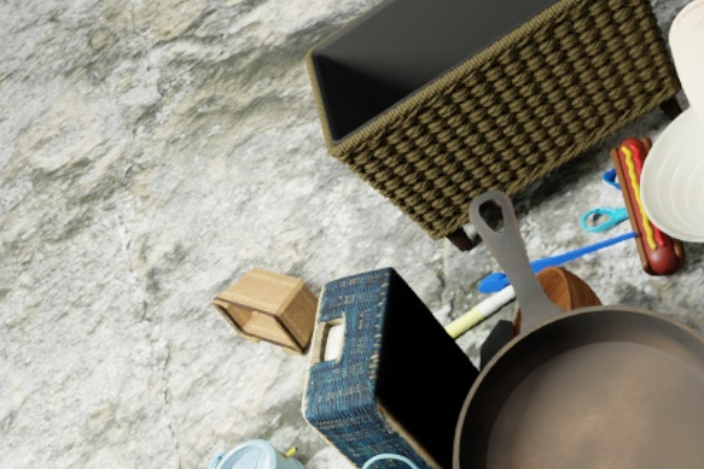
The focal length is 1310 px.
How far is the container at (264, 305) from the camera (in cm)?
140.2
